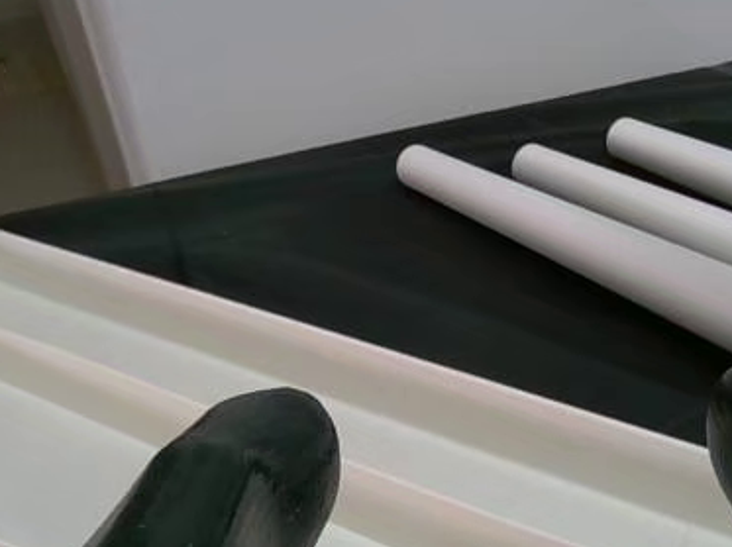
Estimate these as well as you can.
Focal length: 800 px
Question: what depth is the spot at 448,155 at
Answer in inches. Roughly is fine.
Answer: It's about 21 in away.

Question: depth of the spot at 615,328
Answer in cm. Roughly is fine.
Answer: Maybe 36 cm.

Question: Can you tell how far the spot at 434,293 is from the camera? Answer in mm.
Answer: Somewhere near 403 mm.

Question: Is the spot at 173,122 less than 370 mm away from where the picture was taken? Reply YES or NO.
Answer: NO

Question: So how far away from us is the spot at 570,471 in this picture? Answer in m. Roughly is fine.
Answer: Approximately 0.26 m.

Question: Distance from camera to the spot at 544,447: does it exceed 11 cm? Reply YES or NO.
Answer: YES

